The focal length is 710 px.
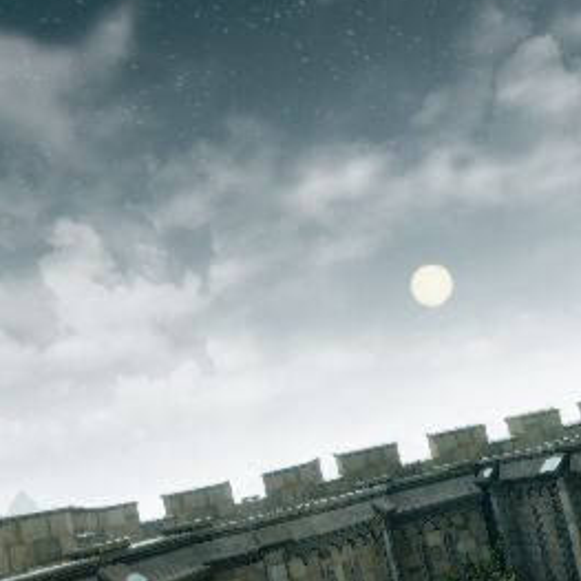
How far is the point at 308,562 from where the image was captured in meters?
17.1

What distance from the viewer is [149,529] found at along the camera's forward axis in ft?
80.3

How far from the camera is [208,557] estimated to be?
54.2ft

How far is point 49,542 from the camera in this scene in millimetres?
17466

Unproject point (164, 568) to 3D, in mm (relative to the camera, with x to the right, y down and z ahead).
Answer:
(-2869, 6411, 15395)

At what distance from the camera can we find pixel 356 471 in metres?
24.8

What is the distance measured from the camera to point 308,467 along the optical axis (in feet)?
82.1

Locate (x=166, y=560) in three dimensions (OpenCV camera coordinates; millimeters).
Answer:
(-2842, 6267, 15565)

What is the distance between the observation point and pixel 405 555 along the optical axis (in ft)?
67.6

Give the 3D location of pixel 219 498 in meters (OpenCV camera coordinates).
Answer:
(-2.65, 7.99, 25.92)

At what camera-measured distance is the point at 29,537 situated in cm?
1700

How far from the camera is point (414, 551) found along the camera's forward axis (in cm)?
2073
